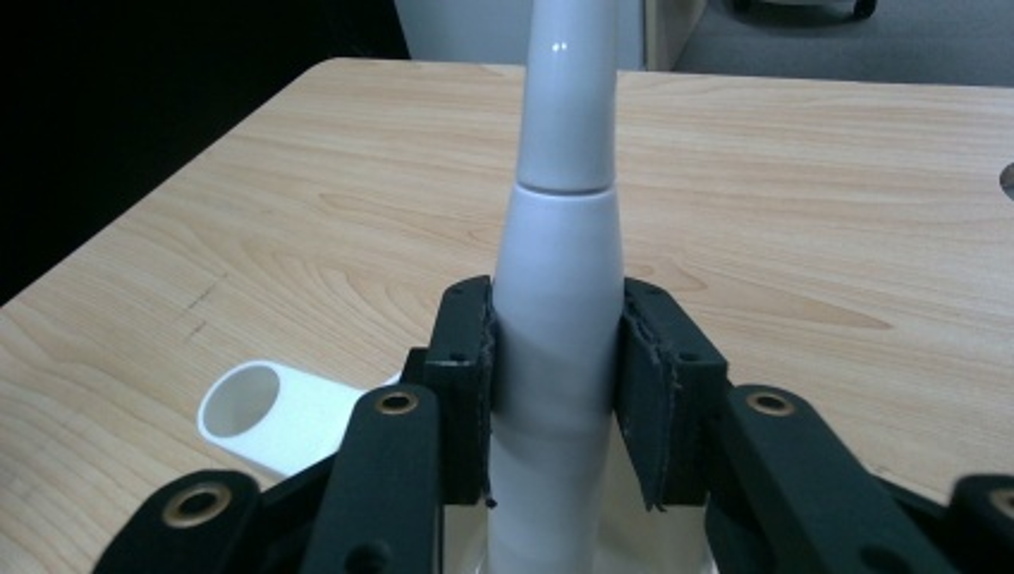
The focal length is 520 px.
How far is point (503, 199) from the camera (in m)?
0.307
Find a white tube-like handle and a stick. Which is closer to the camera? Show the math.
White tube-like handle: pixel (273, 414), depth ≈ 11.7 cm
Stick: pixel (563, 288), depth ≈ 8.6 cm
Compare the depths: 8.6 < 11.7
Closer: stick
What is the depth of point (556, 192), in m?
0.083
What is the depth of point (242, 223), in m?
0.348
